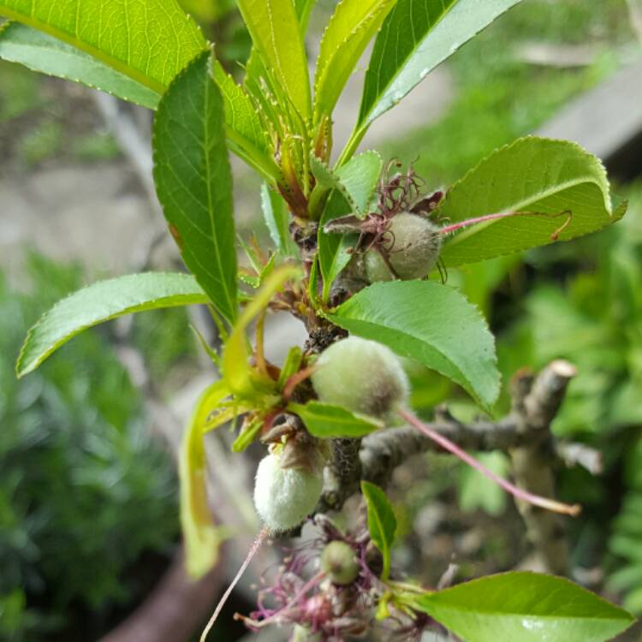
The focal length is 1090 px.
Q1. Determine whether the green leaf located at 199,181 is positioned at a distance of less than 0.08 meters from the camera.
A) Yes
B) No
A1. B

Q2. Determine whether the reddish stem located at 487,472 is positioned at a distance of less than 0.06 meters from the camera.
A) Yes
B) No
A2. B

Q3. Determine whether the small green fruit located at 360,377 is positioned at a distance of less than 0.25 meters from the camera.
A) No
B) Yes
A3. B

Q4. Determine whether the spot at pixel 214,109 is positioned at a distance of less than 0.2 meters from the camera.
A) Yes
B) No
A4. A

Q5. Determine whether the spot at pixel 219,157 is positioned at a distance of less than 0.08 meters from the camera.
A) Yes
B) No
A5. B

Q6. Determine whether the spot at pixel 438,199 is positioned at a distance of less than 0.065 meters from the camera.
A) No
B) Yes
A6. A

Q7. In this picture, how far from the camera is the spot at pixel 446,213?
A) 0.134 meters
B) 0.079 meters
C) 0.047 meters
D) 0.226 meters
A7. A

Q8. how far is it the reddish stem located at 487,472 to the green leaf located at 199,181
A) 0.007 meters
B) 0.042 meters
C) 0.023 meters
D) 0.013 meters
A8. B

